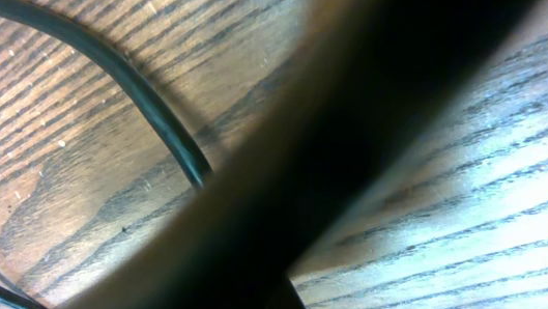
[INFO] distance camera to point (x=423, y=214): 0.078 metres
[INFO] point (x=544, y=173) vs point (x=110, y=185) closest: point (x=544, y=173)
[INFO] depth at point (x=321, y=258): 0.091 metres
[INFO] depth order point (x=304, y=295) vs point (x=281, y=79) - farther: point (x=304, y=295)
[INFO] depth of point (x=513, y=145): 0.067 metres
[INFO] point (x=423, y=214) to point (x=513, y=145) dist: 0.023 metres
